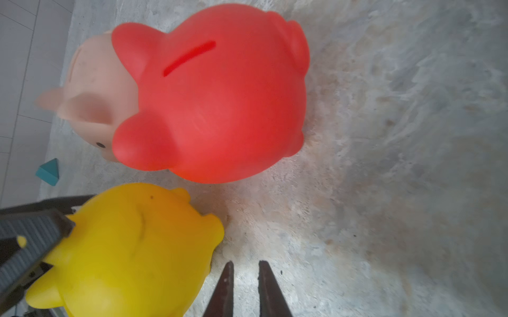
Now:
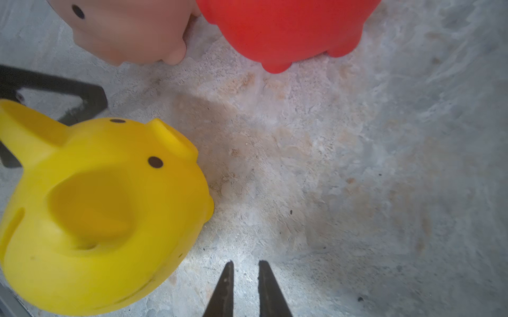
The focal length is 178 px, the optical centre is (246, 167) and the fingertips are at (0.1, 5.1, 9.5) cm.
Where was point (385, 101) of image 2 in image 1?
[349, 165]
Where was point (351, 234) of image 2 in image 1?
[336, 294]
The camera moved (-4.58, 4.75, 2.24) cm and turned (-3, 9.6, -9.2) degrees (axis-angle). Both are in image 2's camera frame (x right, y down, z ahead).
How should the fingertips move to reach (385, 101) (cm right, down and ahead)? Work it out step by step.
Same point in image 1: (349, 165)
Lens distortion: small
Corrected for the turn = (349, 165) rotated by (3, -9.6, 9.2) degrees = (312, 169)
Parallax in x = 312 - 385 = -73 px
Pixels from centre = 312 - 246 = 66 px
Depth = (focal length · move right - pixels from centre · move ahead) / parallax = (178 · (-4.58) - 66 · 2.24) / (-73) = (-815.24 - 147.84) / (-73) = -963.08 / (-73) = 13.2 cm
Right of the camera ≈ 10.3 cm
Down from the camera ≈ -4.6 cm
Offset = (right, down, depth) - fingertips = (10.3, -4.6, 13.2) - (0.1, 5.1, 9.5) = (10.2, -9.7, 3.7) cm
Between the fingers? no
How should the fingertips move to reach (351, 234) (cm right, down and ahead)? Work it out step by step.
Same point in image 1: (336, 294)
Lens distortion: small
Corrected for the turn = (336, 294) rotated by (3, -9.6, 9.2) degrees = (281, 283)
Parallax in x = 281 - 351 = -70 px
Pixels from centre = 281 - 246 = 35 px
Depth = (focal length · move right - pixels from centre · move ahead) / parallax = (178 · (-4.58) - 35 · 2.24) / (-70) = (-815.24 - 78.4) / (-70) = -893.64 / (-70) = 12.8 cm
Right of the camera ≈ 7.6 cm
Down from the camera ≈ 4.4 cm
Offset = (right, down, depth) - fingertips = (7.6, 4.4, 12.8) - (0.1, 5.1, 9.5) = (7.5, -0.7, 3.3) cm
Between the fingers? no
